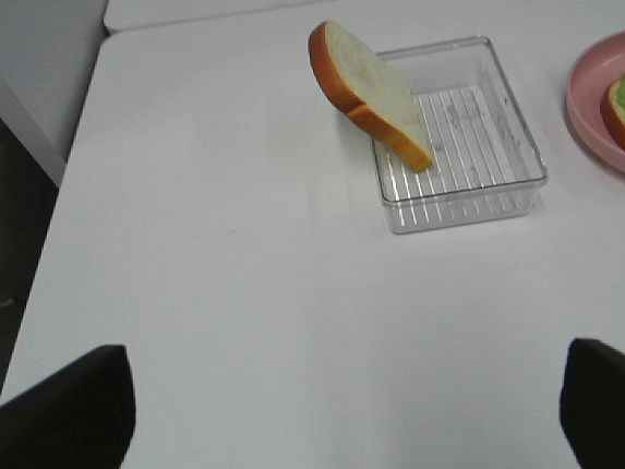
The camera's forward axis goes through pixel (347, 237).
(1) Give the position of the crust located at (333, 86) in the camera frame (x right, y up, z backward), in mm.
Solution: (-11, 118, -422)
(2) Measured from the gripper fingertips, where does the bread slice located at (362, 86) sit? Use mm and the camera axes x right, y up, z backward, and give x, y, z.
Solution: (13, 156, -322)
